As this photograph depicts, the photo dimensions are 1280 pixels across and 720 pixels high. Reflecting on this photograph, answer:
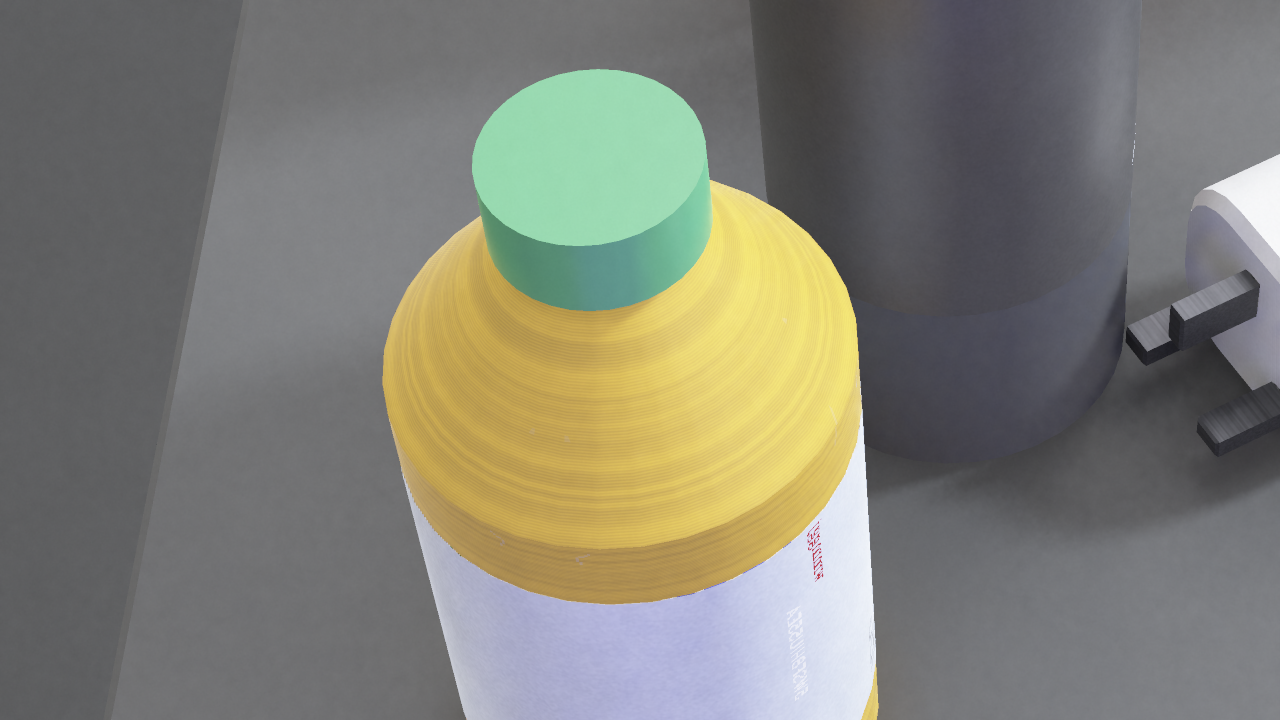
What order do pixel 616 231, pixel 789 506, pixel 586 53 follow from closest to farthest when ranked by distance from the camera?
pixel 616 231, pixel 789 506, pixel 586 53

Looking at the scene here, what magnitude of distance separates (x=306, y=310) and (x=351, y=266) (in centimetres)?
1.2

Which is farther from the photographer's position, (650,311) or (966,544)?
(966,544)

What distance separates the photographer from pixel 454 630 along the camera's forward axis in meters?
0.453

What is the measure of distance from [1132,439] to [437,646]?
0.122 metres

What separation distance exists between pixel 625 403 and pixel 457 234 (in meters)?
0.048

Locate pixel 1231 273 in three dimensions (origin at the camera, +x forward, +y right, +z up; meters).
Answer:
(0.514, 0.098, 0.014)

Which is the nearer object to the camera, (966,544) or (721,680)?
(721,680)

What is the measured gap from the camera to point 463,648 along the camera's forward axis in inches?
17.83

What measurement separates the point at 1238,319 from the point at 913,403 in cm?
5.5

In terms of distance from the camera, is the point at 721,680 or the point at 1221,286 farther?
the point at 1221,286

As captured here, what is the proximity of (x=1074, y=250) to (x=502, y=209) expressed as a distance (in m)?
0.131

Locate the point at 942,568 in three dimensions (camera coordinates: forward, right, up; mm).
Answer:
(513, 50, -34)

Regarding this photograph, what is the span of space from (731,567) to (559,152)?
0.204 feet

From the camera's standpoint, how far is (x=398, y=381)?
0.425 metres

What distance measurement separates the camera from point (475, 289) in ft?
1.350

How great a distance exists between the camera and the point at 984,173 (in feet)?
1.533

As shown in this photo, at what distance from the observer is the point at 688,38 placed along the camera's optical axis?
59.2 cm

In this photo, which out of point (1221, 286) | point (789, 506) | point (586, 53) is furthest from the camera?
point (586, 53)

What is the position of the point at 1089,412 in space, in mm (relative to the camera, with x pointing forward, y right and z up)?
(530, 77, -9)

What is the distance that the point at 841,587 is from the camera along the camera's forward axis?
1.462 feet

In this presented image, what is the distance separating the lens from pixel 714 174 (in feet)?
1.870

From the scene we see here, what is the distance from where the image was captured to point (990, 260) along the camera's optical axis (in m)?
0.484
